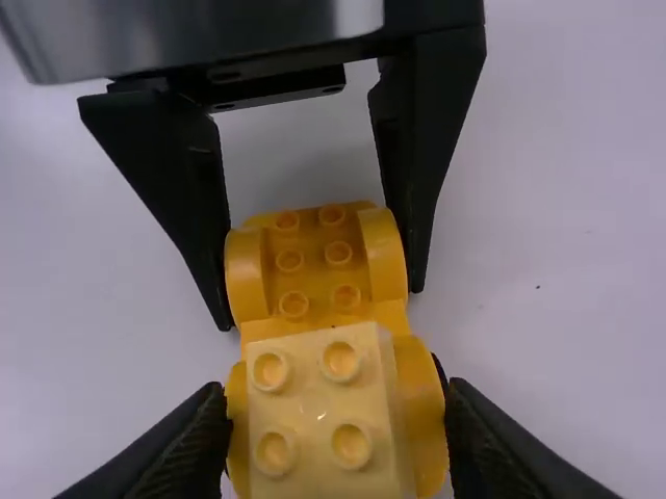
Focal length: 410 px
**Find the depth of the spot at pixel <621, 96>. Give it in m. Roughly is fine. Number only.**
0.20

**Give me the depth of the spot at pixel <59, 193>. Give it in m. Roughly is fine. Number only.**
0.19

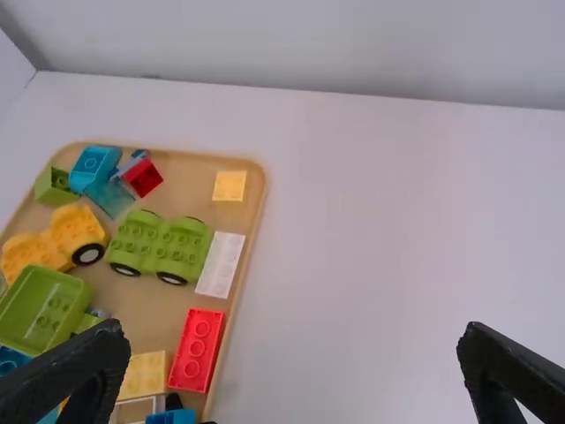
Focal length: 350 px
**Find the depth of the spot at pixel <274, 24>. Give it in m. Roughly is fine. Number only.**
0.41

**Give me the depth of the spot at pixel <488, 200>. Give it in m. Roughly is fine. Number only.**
0.35

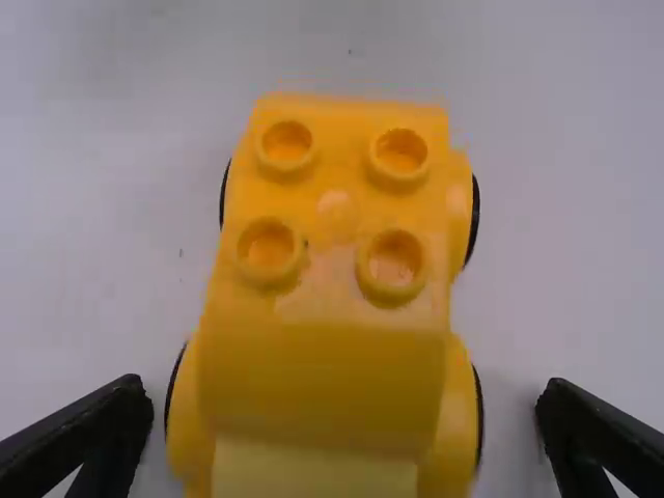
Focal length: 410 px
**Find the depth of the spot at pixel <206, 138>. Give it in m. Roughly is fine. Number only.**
0.13

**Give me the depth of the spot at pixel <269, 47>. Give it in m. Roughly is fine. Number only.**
0.15

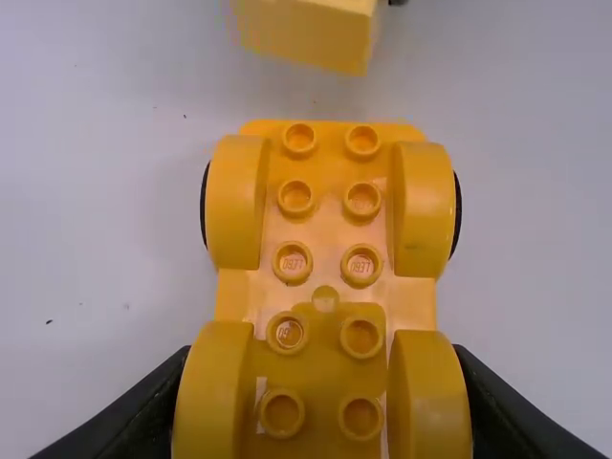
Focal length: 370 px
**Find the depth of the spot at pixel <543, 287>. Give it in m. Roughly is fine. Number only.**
0.11

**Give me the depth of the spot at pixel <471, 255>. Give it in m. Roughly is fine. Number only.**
0.11

